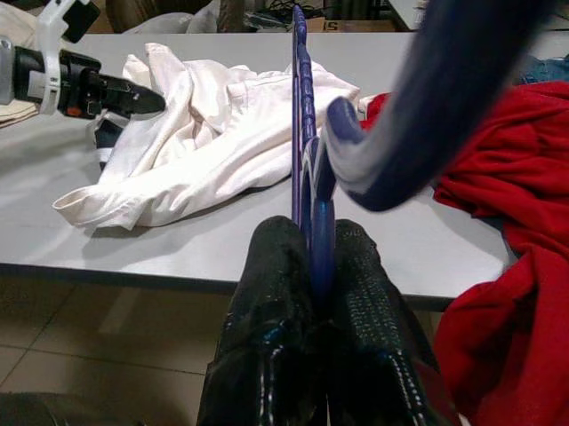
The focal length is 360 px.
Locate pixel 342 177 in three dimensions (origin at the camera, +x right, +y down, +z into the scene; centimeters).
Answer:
(1.0, -0.6, 6.1)

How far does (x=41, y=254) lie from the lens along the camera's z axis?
286mm

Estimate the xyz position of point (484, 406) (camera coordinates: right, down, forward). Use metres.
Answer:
(0.111, 0.106, 0.201)

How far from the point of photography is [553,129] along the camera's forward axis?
302 mm

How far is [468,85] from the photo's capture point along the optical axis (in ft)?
0.13

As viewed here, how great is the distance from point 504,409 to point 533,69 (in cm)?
41.0

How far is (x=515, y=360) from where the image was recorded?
19.9 cm

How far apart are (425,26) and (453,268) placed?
0.25 meters

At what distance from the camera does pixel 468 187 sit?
28.9 centimetres

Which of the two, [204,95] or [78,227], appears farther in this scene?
[204,95]

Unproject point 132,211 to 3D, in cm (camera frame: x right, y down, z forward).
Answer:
(-11.8, -0.2, 28.8)

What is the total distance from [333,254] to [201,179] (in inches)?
10.13

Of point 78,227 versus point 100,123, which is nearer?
point 78,227

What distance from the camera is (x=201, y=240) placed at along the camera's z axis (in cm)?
29.0

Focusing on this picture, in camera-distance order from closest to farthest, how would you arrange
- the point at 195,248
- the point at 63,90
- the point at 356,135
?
the point at 356,135
the point at 195,248
the point at 63,90

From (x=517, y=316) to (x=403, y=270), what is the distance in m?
0.07

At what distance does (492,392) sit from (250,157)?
254mm

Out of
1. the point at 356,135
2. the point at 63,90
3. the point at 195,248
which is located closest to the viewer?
the point at 356,135

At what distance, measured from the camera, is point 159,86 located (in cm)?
43.0

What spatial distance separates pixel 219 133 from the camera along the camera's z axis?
1.303 ft

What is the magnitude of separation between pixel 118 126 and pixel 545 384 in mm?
414

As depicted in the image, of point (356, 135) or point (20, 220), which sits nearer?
point (356, 135)

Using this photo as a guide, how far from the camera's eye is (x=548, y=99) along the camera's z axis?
0.31 metres
